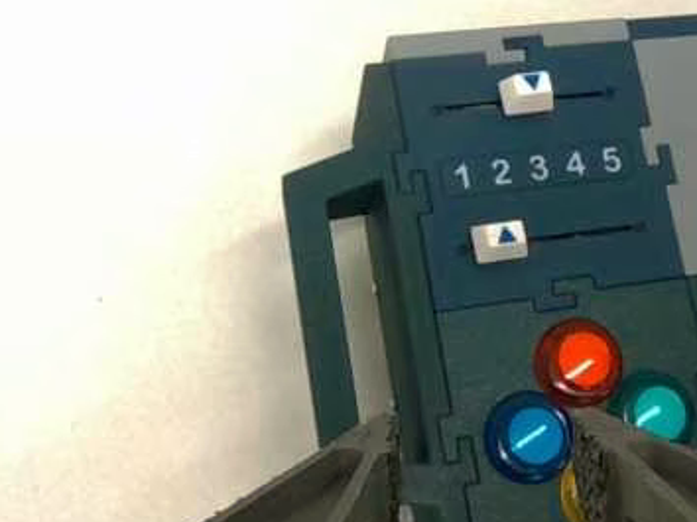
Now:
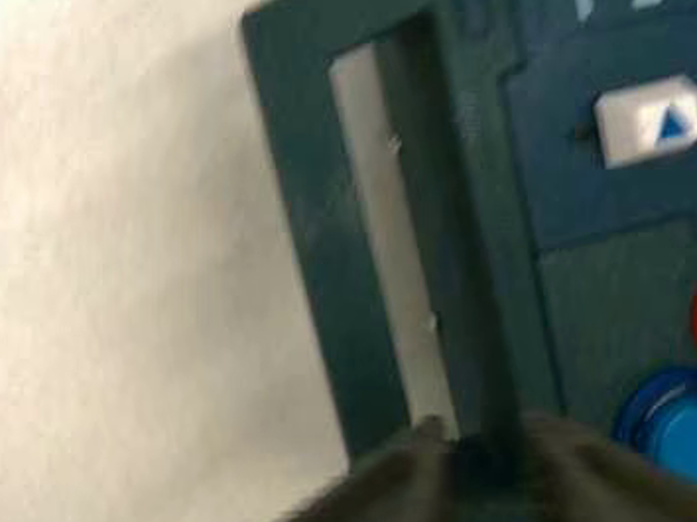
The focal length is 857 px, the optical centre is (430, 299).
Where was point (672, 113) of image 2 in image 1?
[507, 229]
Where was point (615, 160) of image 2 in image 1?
[480, 260]
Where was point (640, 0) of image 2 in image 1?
[499, 181]
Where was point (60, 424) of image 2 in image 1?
[141, 458]
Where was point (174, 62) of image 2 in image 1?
[250, 237]
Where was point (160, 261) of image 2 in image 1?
[223, 356]
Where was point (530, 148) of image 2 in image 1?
[434, 253]
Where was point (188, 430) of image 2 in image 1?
[224, 473]
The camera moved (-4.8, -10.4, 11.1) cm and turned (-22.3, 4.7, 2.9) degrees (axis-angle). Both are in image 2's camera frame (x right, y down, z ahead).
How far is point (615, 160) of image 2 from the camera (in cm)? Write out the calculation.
In image 1: (480, 260)
Lens distortion: small
Without the rotation = (480, 260) rotated by (22.3, -4.7, -2.9) degrees = (399, -100)
Parallax in y = -100 - 160 = -260 px
Pixels from centre = -100 - 299 = -399 px
Depth = (focal length * move down - pixels from centre * move ahead) / parallax = (857 * (-10.4) - (-399) * 11.1) / (-260) = (-8912.8 - (-4428.9)) / (-260) = -4483.9 / (-260) = 17.2 cm
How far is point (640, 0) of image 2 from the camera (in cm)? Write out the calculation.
In image 1: (499, 181)
Lens distortion: small
Without the rotation = (499, 181) rotated by (22.3, -4.7, -2.9) degrees = (416, -200)
Parallax in x = 416 - 640 = -224 px
Pixels from centre = 416 - 430 = -14 px
Depth = (focal length * move right - pixels from centre * move ahead) / parallax = (857 * (-4.8) - (-14) * 11.1) / (-224) = (-4113.6 - (-155.4)) / (-224) = -3958.2 / (-224) = 17.7 cm
